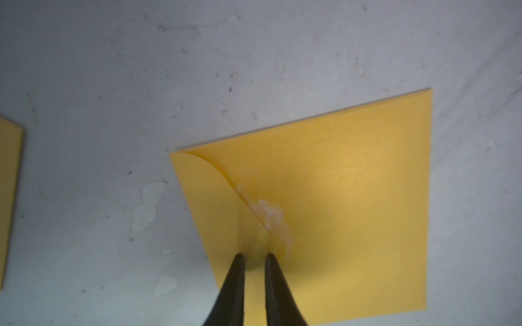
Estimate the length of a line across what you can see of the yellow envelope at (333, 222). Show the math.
Actual size ≈ 11.1 cm
Opposite edges: (206, 253), (428, 199)
Size in pixels = √((428 - 206)² + (253 - 199)²) = 228 px
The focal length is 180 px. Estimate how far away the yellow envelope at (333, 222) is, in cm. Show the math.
Distance = focal length · actual size / size in pixels = 180 · 11.1 / 228 = 8.8 cm
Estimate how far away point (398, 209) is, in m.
0.086
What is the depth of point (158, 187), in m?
0.090
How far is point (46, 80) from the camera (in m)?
0.078
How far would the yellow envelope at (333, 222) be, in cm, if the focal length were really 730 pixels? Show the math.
Distance = focal length · actual size / size in pixels = 730 · 11.1 / 228 = 35.5 cm
